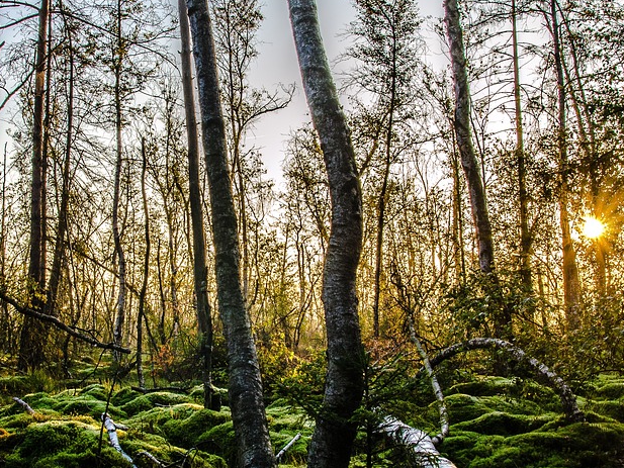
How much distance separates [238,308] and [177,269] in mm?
18198

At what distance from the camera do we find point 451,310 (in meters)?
9.01

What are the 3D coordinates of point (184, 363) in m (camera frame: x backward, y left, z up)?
(-13.41, 3.13, -3.15)

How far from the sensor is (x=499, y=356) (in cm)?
863

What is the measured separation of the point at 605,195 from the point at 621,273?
467 centimetres

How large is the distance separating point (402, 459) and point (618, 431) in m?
2.45

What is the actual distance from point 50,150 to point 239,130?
5.12 metres

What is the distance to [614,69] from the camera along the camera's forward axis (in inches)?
451

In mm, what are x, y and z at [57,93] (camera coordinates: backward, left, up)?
(-13817, 6562, 3625)

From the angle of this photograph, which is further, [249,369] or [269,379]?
[269,379]

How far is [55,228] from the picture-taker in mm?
13196

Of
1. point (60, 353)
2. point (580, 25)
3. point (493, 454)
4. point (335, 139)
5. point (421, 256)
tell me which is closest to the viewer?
point (335, 139)

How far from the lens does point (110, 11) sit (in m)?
13.3

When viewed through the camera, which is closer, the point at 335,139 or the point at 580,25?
the point at 335,139

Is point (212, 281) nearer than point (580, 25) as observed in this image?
No

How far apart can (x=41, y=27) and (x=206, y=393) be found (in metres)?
8.43

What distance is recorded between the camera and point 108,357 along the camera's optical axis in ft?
57.4

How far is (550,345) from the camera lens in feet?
25.5

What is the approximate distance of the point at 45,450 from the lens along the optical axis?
4.77 m

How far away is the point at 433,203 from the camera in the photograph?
22.7 metres

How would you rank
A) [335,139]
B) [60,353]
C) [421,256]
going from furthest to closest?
[421,256] → [60,353] → [335,139]

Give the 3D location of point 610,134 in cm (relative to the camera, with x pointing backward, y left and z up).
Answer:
(-358, -159, 54)

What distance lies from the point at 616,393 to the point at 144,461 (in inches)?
231
